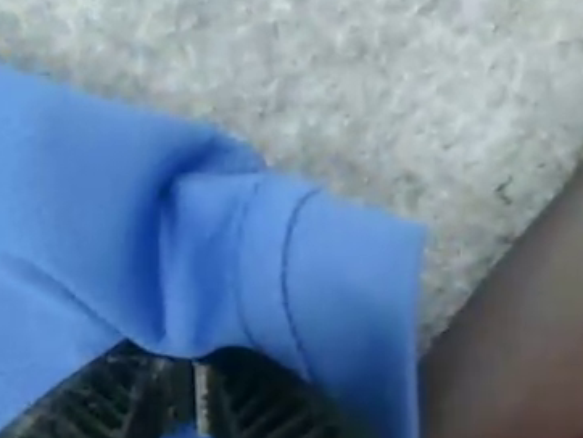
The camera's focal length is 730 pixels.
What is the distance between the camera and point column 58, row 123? Roughly 3.9 in
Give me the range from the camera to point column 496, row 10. Roughly 4.3 in
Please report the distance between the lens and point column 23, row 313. Roughly 4.3 in
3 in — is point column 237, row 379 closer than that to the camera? No
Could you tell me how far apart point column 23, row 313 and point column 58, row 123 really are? Roughly 1.2 in
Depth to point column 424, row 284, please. Roughly 4.8 in
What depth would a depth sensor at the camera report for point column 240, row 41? Roughly 4.2 in
